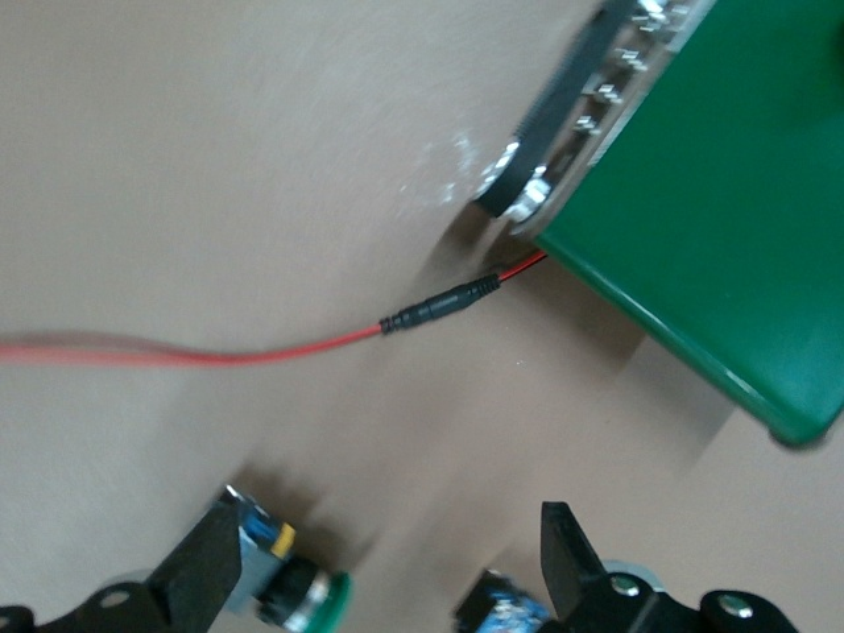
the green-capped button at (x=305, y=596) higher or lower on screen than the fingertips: Lower.
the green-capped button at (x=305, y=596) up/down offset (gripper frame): Down by 2.6 in.
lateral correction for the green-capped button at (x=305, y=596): Left.
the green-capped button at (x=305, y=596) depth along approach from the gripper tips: 2.2 in.
